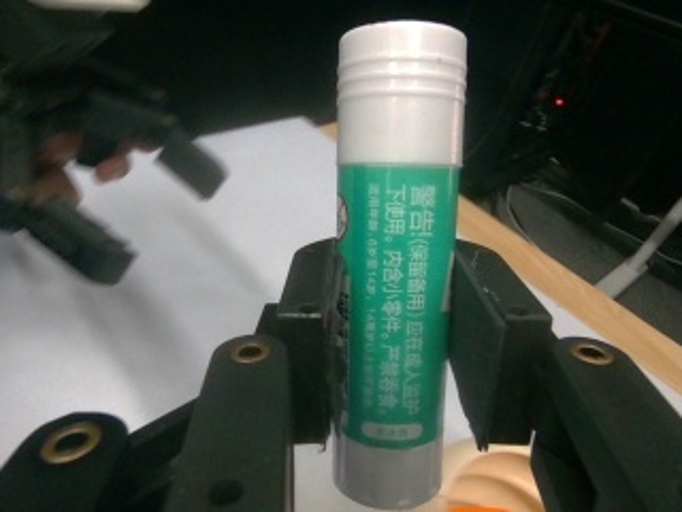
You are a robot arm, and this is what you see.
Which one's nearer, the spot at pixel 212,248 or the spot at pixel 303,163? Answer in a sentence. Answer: Measured from the camera, the closer of the spot at pixel 212,248 and the spot at pixel 303,163 is the spot at pixel 212,248.
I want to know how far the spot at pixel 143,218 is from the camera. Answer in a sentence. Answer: The spot at pixel 143,218 lies at roughly 41.3 cm from the camera.
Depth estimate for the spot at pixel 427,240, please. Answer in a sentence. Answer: The camera sees the spot at pixel 427,240 at a depth of 8.9 cm.
